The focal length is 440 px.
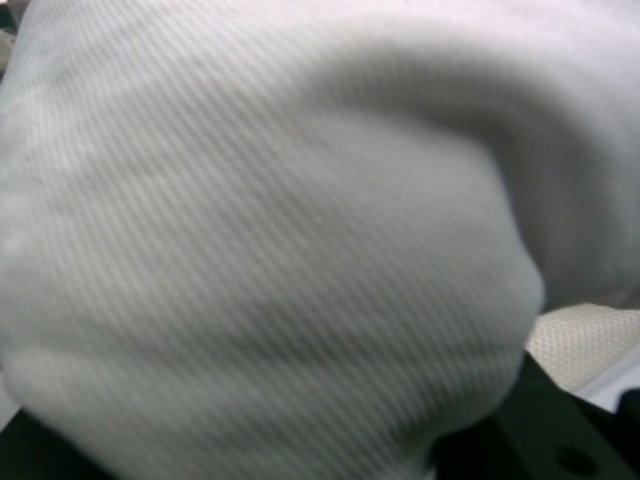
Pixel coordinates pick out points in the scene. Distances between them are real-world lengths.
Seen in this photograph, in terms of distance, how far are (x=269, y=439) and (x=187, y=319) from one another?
0.02 m

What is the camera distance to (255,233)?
0.165ft

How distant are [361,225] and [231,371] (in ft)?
0.08

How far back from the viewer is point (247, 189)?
1.97 inches

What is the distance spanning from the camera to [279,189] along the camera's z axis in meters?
0.05

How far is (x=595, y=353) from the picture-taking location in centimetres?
27.3

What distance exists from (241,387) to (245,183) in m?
0.02

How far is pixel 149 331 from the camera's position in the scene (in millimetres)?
50

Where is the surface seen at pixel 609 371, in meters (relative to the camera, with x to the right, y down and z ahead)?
(0.167, 0.076, 0.266)

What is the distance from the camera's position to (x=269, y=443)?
0.05m

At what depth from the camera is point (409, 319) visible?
0.05 metres

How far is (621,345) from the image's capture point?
277mm

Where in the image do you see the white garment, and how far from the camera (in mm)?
[259, 263], 50 mm

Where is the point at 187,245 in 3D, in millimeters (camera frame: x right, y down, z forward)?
(-16, 1, 50)

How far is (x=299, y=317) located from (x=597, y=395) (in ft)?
0.87
